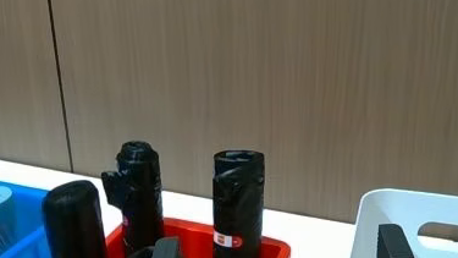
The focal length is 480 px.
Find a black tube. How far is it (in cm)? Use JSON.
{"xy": [239, 170], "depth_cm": 41.2}
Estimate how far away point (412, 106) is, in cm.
55.4
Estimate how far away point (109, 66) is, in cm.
66.4
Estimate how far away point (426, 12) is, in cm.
51.8
